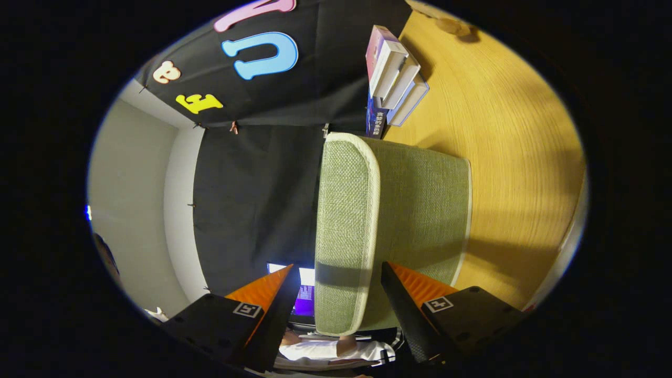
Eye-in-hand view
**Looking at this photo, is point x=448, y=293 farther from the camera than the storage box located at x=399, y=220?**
No

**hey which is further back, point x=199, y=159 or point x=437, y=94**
Point x=199, y=159

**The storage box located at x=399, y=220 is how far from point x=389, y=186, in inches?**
About 1.5 inches

